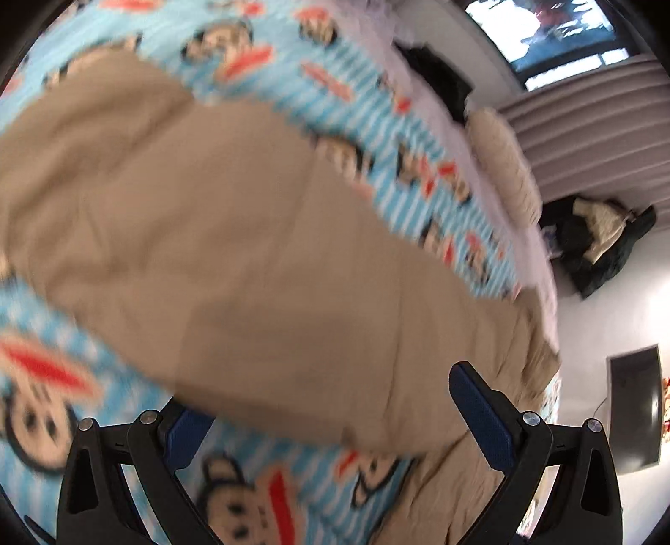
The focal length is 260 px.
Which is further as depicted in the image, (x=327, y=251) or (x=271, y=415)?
(x=327, y=251)

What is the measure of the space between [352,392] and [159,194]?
0.13 meters

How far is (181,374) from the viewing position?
0.259ft

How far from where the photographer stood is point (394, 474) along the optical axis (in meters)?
0.15

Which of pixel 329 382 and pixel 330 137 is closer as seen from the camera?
pixel 329 382

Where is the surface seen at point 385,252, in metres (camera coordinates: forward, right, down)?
(0.162, 0.032, -0.013)

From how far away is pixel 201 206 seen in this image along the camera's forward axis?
95 mm

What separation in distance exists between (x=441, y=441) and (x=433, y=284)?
0.13m

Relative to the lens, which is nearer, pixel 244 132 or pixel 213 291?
pixel 213 291

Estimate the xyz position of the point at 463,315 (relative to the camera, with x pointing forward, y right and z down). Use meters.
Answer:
(0.210, 0.114, 0.037)

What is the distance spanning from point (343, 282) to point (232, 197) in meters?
0.07

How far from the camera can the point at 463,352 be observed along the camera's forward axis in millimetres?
195

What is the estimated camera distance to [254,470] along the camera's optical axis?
98 millimetres

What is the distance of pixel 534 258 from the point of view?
740mm

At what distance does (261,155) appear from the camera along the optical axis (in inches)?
4.60

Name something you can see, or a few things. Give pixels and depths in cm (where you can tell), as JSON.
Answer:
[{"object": "sleeve", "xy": [251, 260], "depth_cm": 10.2}, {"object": "dark panel", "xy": [636, 412]}, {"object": "sheet", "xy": [378, 116], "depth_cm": 24.4}]

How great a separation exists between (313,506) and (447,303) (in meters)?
0.18

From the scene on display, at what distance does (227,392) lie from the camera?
8.6 cm
